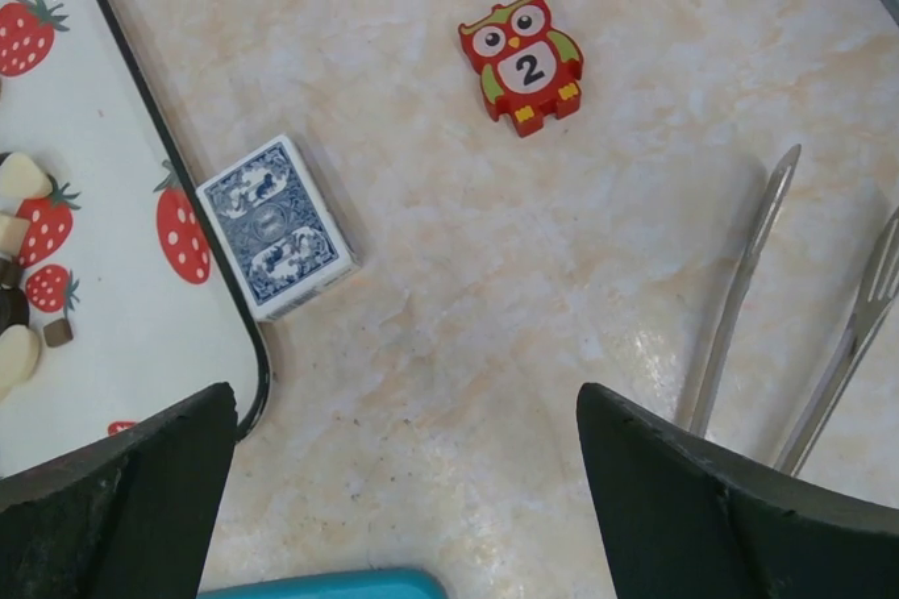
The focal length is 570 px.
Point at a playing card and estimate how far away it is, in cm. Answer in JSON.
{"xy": [287, 250], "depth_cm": 32.0}
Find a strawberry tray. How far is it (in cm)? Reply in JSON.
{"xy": [128, 274], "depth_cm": 35.9}
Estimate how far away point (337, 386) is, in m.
0.326
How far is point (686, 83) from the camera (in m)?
0.302
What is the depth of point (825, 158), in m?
0.284
